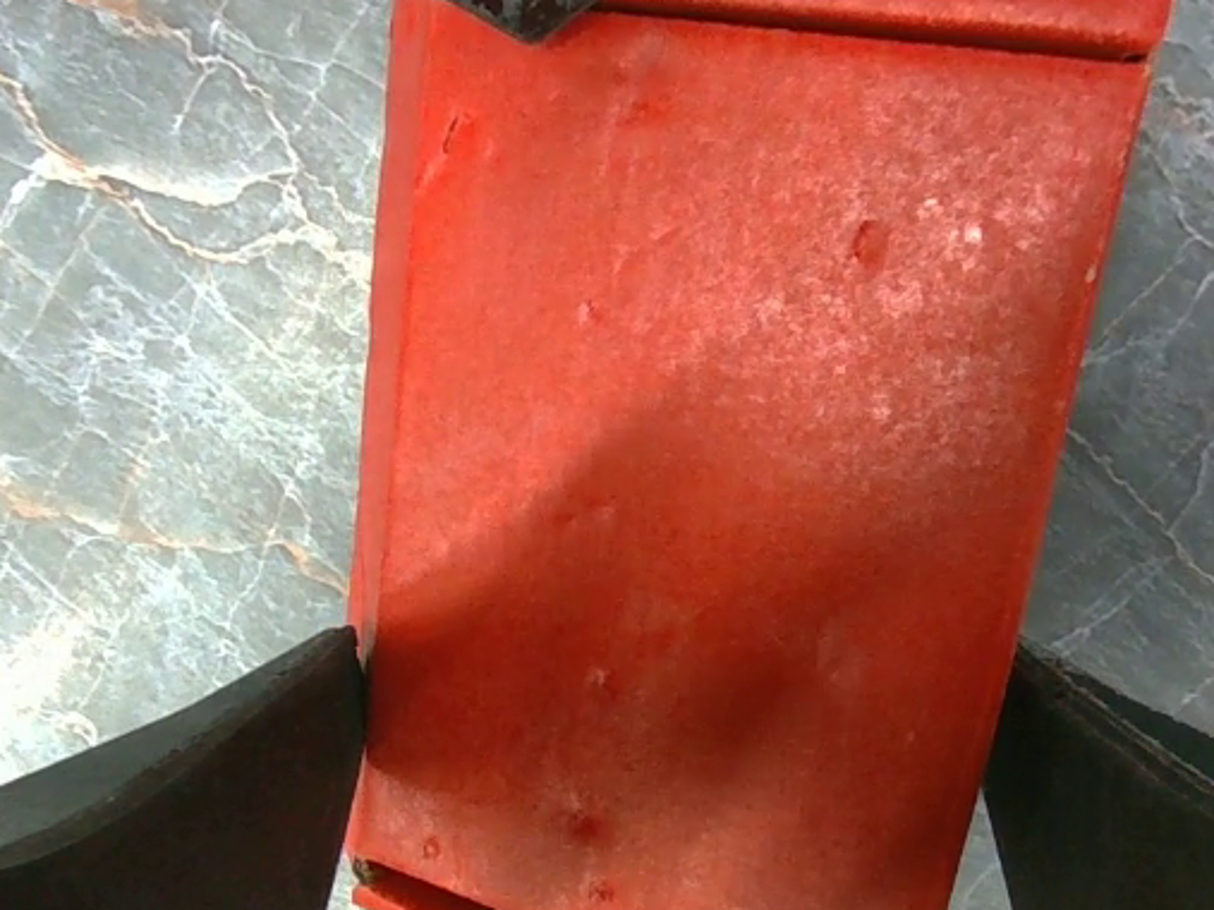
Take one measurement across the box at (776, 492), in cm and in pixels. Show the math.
True span ≈ 8.5 cm
Endpoints: (368, 393), (1038, 556)
Span in the image = √((1038 - 368)² + (556 - 393)²) = 690 px
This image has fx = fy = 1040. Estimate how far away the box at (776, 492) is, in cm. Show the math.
Depth = focal length · true span / span in the image = 1040 · 8.5 / 690 = 12.8 cm
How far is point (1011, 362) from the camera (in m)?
0.11
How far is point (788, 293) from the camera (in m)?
0.11
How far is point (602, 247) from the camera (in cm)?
11.9
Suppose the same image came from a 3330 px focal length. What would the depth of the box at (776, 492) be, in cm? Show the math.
Depth = focal length · true span / span in the image = 3330 · 8.5 / 690 = 41.0 cm
